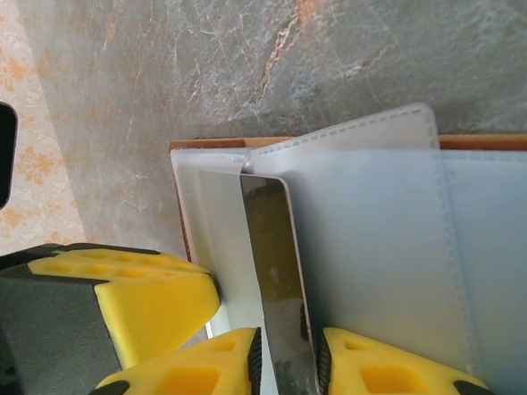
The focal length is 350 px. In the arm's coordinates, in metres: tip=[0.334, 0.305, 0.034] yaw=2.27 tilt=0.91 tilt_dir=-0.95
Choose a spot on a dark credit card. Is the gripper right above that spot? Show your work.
Dark credit card: pixel (270, 259)
Going straight down, the gripper lands at: (295, 340)
Offset right in the picture ≈ -0.010 m
Offset up in the picture ≈ 0.020 m
Picture right, in the arm's axes = (cos(yaw), sin(yaw)) = (cos(2.27), sin(2.27)) = (-0.644, 0.765)
Picture up, in the arm's axes = (-sin(yaw), cos(yaw)) = (-0.765, -0.644)
Move = offset right × picture right + offset up × picture up = -0.010 × (-0.644, 0.765) + 0.020 × (-0.765, -0.644) = (-0.009, -0.021) m
Target = tip + move = (0.334, 0.305) + (-0.009, -0.021) = (0.325, 0.284) m
Distance to move = √((-0.009)² + (-0.021)²) = 0.023 m
Lined up (within 0.02 m)? 0.023 ≥ 0.02, so no
